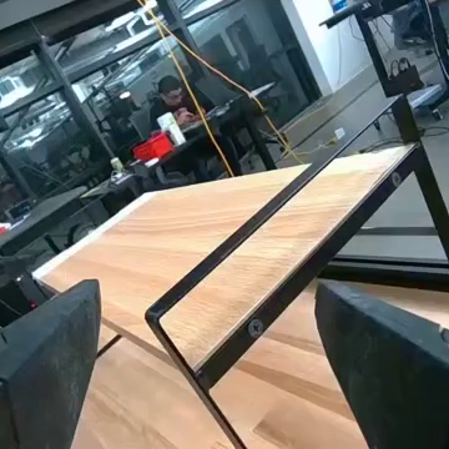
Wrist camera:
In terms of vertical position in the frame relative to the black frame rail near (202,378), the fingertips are further up.
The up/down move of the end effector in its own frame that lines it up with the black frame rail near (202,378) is 68 millimetres down.
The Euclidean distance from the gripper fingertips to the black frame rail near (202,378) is 82 millimetres.
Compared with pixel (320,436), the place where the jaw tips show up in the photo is higher.
